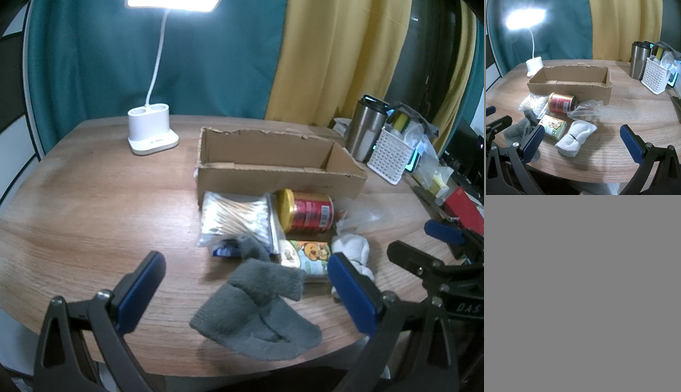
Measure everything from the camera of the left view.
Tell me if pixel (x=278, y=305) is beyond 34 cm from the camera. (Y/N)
N.
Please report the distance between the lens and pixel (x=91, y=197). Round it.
24 cm.
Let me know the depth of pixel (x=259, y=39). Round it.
39 cm.
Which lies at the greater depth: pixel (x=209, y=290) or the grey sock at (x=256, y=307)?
Pixel (x=209, y=290).
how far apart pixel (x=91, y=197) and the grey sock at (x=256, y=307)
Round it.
28 cm.
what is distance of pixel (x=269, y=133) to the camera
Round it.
32 cm.
